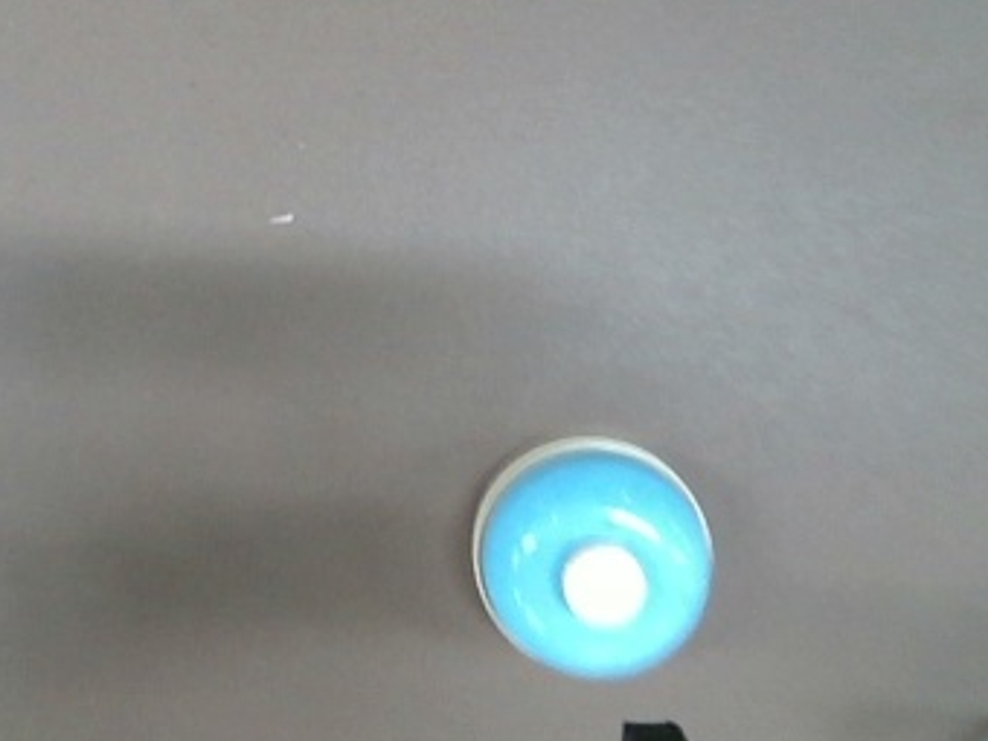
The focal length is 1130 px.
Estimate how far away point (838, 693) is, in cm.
30.9
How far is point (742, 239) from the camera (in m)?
0.307
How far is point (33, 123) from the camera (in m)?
0.325
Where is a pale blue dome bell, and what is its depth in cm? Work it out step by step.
Location: (594, 541)
Endpoints: (475, 559), (710, 559)
Span in pixels = 710 - 475 = 235 px
Actual span: about 6.0 cm
Depth = focal length * actual span / span in pixels = 1130 * 6.0 / 235 = 28.9 cm
